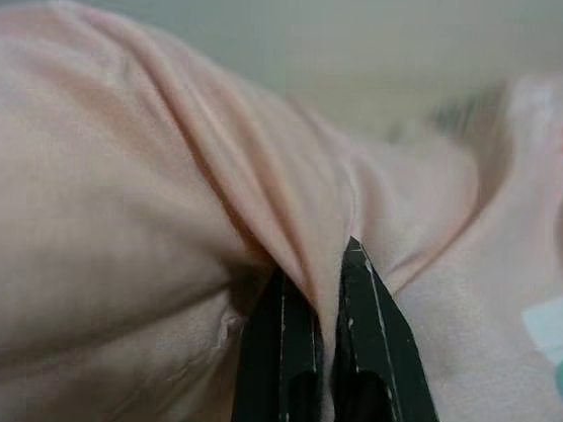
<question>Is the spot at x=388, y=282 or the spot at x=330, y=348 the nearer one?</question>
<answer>The spot at x=330, y=348</answer>
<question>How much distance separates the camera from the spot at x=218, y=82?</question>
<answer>8.6 cm</answer>
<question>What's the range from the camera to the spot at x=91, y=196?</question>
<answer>6.9 cm</answer>
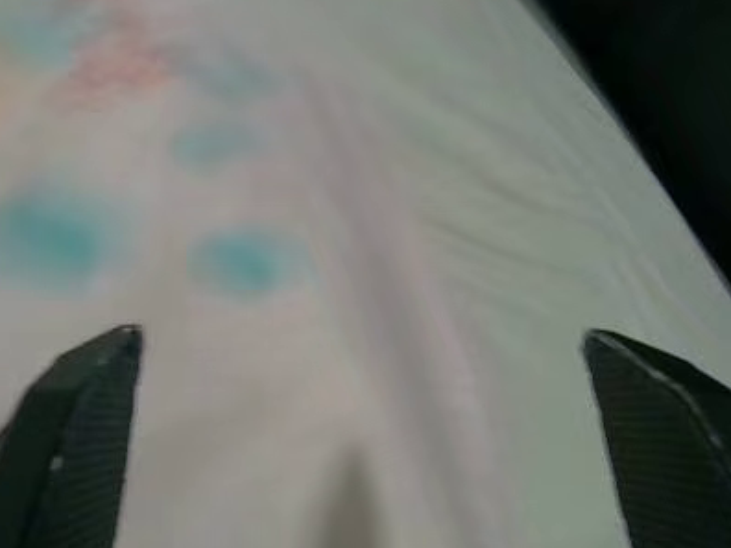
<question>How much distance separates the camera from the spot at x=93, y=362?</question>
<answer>9.2 cm</answer>
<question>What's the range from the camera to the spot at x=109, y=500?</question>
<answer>9.3 cm</answer>
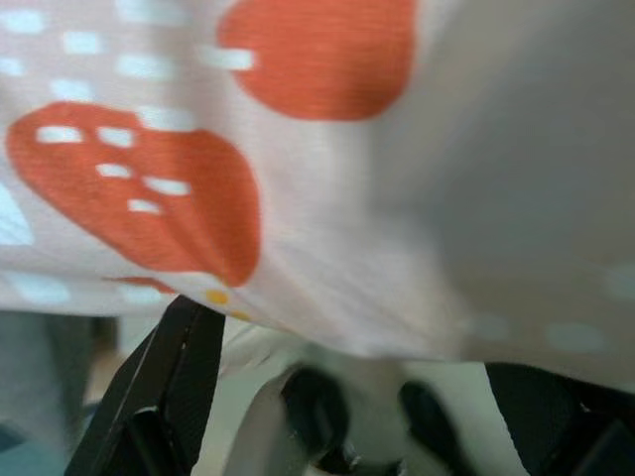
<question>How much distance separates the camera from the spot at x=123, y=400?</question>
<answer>6.8 cm</answer>
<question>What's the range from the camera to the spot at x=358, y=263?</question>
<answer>6.6 cm</answer>
